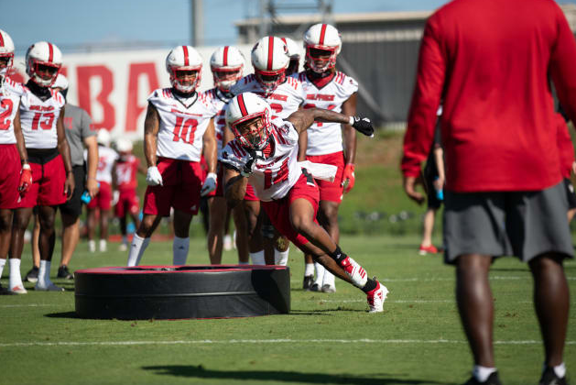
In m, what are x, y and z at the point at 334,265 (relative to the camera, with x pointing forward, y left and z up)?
(13.03, -0.35, -0.54)

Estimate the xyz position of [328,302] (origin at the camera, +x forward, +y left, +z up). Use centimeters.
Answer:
(1490, -34, -93)

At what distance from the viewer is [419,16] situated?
76.3m

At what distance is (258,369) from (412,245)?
24.6m

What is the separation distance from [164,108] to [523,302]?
4636mm

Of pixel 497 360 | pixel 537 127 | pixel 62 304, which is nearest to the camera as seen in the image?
pixel 537 127

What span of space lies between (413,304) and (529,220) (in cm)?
653

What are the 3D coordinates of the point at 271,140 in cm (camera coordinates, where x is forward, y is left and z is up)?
(1245, 12, 37)

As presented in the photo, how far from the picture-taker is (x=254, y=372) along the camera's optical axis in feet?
28.8

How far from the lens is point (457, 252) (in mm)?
7739

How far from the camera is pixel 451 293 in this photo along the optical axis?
15.8 metres

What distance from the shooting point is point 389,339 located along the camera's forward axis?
10666 millimetres

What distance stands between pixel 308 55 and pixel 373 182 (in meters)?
42.0

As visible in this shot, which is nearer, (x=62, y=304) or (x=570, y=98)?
(x=570, y=98)

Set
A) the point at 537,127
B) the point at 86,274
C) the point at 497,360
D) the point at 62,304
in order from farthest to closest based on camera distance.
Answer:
the point at 62,304, the point at 86,274, the point at 497,360, the point at 537,127

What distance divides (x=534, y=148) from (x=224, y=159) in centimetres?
500

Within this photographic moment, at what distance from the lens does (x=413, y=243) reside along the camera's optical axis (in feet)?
115

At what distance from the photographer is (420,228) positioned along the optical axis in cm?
4450

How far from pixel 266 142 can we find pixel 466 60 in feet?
15.3

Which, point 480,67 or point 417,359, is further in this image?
point 417,359

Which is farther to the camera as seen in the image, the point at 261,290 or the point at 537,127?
the point at 261,290

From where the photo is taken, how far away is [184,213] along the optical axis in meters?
17.4

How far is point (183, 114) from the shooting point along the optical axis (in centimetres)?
1736
